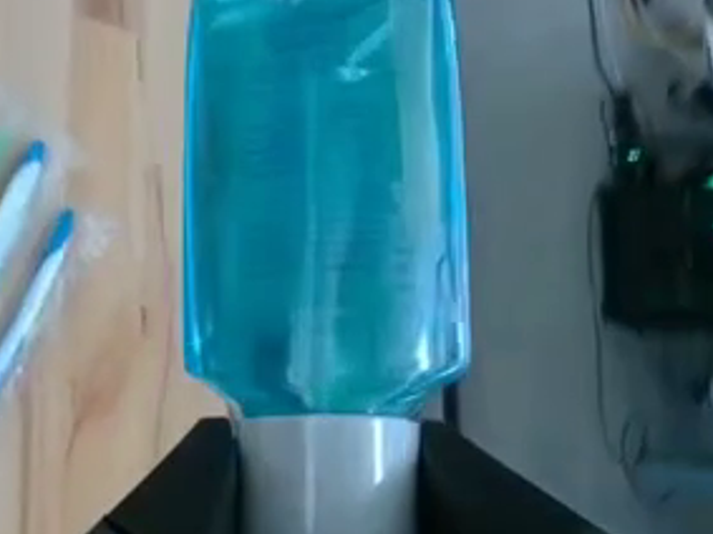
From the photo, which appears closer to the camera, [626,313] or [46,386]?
[46,386]

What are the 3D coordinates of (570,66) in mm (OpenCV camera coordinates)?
(720, -687, 2988)

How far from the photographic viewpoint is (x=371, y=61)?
0.100m

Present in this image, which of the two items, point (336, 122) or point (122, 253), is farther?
point (122, 253)

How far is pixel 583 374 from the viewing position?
2.919m

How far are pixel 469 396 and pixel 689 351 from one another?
4.106 ft

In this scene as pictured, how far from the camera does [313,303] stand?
0.306 ft

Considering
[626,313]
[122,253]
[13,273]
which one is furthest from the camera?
[626,313]

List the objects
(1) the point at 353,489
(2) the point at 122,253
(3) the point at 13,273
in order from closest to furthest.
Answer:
1. (1) the point at 353,489
2. (3) the point at 13,273
3. (2) the point at 122,253

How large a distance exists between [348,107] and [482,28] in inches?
100.91

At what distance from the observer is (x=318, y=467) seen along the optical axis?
90 mm

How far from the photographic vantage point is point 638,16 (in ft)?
11.400

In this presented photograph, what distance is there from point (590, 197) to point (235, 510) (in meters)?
3.087

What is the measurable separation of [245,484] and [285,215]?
0.031m

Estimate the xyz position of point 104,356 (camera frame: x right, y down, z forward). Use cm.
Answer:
(-11.8, 4.1, 36.6)

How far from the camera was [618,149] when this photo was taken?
10.481 ft

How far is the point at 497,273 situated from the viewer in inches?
99.29

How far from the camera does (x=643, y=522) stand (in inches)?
127.18

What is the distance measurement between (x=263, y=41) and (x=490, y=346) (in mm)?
2402

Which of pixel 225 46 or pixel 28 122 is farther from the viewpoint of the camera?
pixel 28 122

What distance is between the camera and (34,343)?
0.338 metres

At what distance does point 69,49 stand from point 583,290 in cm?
275.1

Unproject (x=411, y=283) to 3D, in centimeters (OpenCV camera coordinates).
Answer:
(0.6, 0.2, 9.5)
